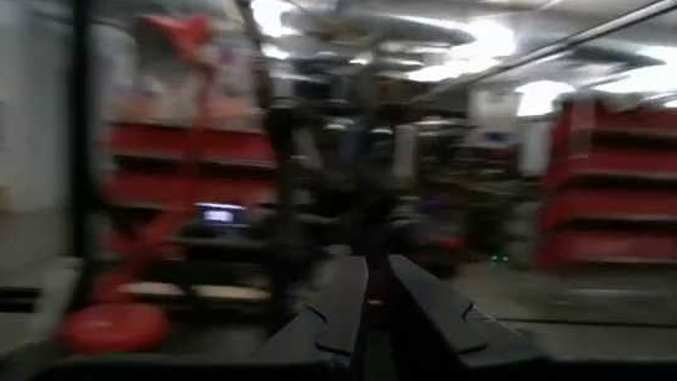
Estimate the camera's range to the point at column 165, row 114.
Answer:
2.45 metres
I want to know how far the point at column 542, row 79 is from the camera.
Answer:
4.82 metres
What's the additional depth of the point at column 170, row 131 compared with the point at column 63, row 321?
Answer:
1.91 metres
Who is nearer to the camera, the point at column 100, row 269 or the point at column 478, row 292?
Answer:
The point at column 100, row 269
How far away from the viewer does the point at column 613, row 239 sit?
Answer:
3.19 metres
